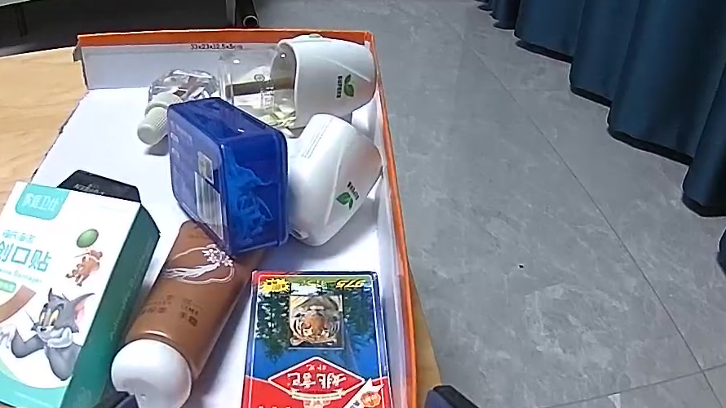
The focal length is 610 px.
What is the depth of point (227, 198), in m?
0.273
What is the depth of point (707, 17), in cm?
84.3
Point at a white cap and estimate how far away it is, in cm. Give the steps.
Position in the image: (148, 368)
Opposite edges: (122, 347), (184, 403)
Size in the image = √((184 - 122)² + (403 - 347)²) = 84 px
Physical size ≈ 3.3 cm
Depth = focal length · physical size / size in the image = 610 · 3.3 / 84 = 24.0 cm
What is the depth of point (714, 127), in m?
0.849
